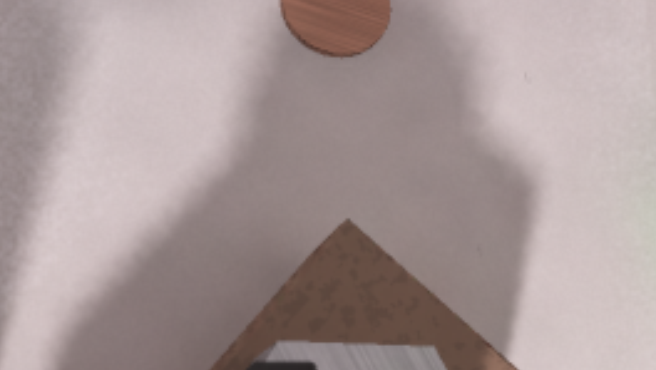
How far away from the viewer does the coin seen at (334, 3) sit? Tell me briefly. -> Around 22.5 cm.
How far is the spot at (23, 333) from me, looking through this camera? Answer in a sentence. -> It's 19.6 cm away.
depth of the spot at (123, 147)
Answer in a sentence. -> The spot at (123, 147) sits about 20.9 cm away.
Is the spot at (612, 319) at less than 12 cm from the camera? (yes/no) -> No
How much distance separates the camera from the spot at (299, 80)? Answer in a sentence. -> That's 22.1 cm.
